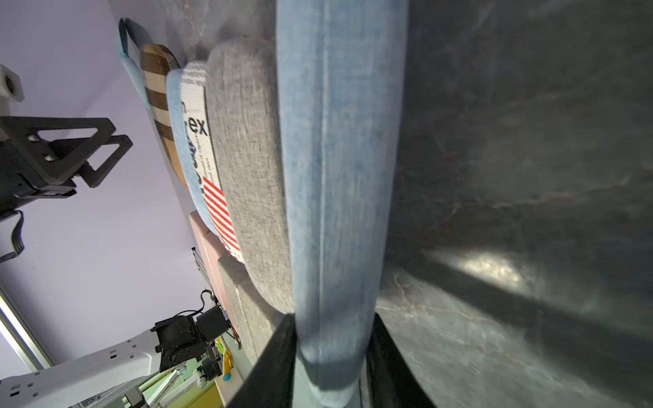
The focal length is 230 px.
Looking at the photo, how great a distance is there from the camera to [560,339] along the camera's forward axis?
0.069 meters

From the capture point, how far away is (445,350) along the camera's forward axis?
10.3 centimetres

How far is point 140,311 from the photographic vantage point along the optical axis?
0.757m

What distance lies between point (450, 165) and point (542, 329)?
0.183 ft

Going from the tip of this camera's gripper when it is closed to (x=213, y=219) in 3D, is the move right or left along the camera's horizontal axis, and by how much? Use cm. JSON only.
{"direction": "left", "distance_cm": 9.6}

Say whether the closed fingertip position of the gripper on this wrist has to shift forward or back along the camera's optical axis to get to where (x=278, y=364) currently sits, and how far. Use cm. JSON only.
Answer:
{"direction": "back", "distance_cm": 2.4}

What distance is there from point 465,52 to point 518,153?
0.100 feet

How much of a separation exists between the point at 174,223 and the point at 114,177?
19.2cm

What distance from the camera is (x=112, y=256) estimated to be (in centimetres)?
66.1

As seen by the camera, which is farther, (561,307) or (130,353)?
(130,353)

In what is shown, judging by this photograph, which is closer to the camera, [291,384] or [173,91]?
[291,384]

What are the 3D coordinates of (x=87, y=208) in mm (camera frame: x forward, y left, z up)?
(595, 625, -24)

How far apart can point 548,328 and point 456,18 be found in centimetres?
9.1

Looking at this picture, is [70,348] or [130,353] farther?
[70,348]

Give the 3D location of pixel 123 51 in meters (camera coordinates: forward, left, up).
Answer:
(0.389, 0.347, 0.235)

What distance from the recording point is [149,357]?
428 millimetres

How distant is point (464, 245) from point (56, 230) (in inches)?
34.71

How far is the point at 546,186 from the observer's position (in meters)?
0.061

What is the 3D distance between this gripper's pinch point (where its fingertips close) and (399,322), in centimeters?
4.6

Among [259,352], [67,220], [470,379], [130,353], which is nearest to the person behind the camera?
[470,379]

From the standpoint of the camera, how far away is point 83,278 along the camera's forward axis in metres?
0.640

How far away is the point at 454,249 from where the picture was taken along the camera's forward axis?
0.085 m

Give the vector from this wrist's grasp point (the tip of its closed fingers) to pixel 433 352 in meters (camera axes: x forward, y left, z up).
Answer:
(0.014, -0.050, -0.018)

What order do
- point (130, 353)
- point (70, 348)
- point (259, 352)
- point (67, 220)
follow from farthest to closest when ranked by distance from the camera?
point (70, 348), point (67, 220), point (130, 353), point (259, 352)

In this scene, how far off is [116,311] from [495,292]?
1.008 meters

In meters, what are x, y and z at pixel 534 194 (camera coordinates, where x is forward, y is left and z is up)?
(0.063, -0.058, 0.001)

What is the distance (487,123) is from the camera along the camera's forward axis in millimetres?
66
